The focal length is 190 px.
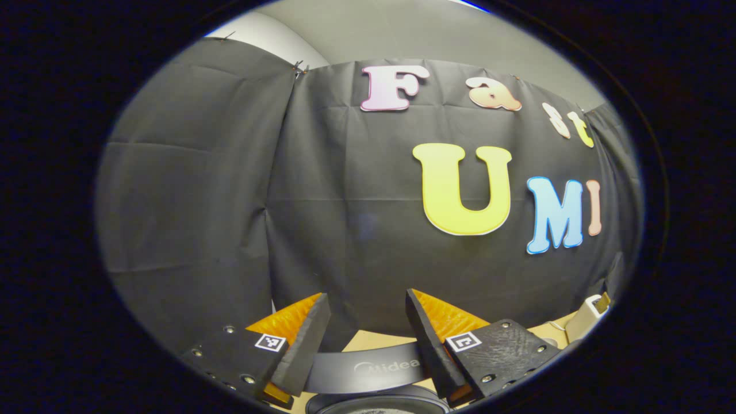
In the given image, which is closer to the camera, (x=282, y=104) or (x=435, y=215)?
(x=435, y=215)

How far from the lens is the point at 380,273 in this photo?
0.557 meters

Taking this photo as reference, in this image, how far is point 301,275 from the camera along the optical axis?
23.51 inches

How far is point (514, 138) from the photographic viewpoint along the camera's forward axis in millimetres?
491

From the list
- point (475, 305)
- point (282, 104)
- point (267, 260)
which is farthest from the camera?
point (282, 104)

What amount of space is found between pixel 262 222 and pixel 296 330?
24.53 inches

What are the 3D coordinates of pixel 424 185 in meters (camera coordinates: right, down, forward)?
(0.170, -0.085, 0.539)

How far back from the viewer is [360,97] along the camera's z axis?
62.4cm

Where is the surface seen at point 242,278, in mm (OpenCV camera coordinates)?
(-442, 270, 487)

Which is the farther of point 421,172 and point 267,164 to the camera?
point 267,164

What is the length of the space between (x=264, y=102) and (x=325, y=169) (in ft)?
1.588

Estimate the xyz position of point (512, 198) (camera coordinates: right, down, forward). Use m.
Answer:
(0.492, -0.046, 0.488)

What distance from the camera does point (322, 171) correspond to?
1.997 feet

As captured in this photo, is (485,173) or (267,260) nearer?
(485,173)

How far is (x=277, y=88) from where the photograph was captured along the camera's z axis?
618mm

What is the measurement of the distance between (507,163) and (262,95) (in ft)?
3.402

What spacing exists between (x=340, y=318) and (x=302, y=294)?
18.0 centimetres

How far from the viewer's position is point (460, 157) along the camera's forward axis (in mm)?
524

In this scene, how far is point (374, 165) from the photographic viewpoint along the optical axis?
580 mm

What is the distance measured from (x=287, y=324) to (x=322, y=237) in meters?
0.507

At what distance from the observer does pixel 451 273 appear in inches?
20.36

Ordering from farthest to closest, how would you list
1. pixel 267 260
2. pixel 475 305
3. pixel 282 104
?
1. pixel 282 104
2. pixel 267 260
3. pixel 475 305

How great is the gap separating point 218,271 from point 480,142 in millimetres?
1014
